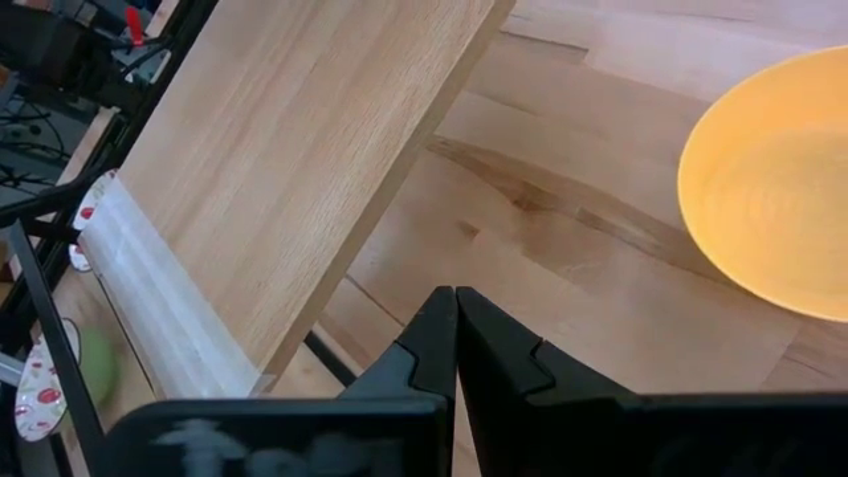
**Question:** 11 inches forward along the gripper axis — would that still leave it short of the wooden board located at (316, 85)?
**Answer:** No

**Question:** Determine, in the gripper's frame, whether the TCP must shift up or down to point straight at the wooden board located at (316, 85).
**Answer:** Up

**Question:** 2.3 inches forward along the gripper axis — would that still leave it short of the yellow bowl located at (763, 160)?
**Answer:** Yes

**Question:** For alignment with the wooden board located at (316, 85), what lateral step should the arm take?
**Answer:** Left by 5.9 centimetres

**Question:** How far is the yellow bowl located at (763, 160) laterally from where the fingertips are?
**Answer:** Right by 16.5 centimetres

